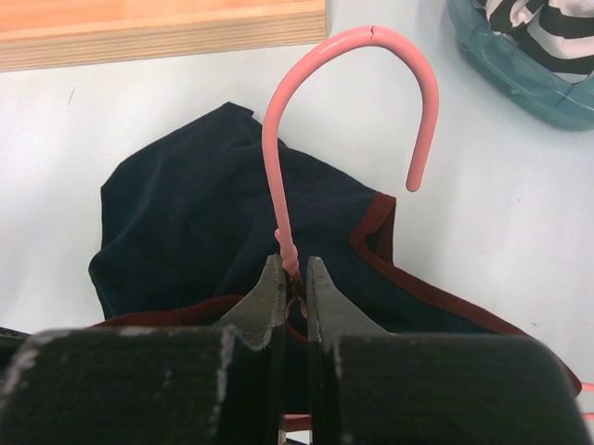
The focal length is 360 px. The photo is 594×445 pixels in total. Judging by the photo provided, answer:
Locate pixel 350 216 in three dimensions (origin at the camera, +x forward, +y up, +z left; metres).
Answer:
(0.316, 0.008, -0.043)

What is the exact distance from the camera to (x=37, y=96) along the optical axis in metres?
0.48

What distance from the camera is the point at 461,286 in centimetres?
36.6

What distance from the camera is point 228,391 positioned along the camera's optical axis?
34 millimetres

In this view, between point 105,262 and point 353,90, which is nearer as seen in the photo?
point 105,262

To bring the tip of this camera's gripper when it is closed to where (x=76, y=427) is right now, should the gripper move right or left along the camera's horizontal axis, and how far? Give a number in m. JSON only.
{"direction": "left", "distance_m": 0.018}

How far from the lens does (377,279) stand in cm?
31.3

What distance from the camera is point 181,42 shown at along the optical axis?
44.5 centimetres

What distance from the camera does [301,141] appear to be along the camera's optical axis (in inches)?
16.60

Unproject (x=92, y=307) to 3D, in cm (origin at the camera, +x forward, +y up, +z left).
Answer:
(40.0, -9.1, 23.3)

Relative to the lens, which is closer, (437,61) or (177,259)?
(177,259)

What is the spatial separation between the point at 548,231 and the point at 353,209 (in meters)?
0.22

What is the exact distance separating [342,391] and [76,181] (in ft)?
1.63

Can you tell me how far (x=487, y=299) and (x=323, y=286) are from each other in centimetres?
31.4

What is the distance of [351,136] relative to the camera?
1.367ft

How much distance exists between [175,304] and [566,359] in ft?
1.24

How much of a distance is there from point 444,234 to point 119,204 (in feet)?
1.14

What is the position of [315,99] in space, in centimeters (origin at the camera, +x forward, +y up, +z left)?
(43.3, 15.0, -1.6)

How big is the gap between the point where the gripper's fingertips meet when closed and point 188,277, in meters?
0.23

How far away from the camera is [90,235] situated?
1.383 ft

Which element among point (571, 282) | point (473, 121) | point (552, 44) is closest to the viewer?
point (552, 44)

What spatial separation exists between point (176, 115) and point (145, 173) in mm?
107

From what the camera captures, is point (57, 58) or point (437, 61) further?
point (57, 58)

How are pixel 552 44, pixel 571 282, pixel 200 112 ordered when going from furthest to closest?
pixel 200 112
pixel 571 282
pixel 552 44

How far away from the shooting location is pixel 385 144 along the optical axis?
0.41 meters

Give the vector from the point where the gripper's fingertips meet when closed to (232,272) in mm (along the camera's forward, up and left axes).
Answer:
(191, -27, 63)

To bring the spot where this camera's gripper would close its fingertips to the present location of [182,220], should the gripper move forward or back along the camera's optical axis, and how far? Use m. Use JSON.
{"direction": "forward", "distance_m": 0.193}
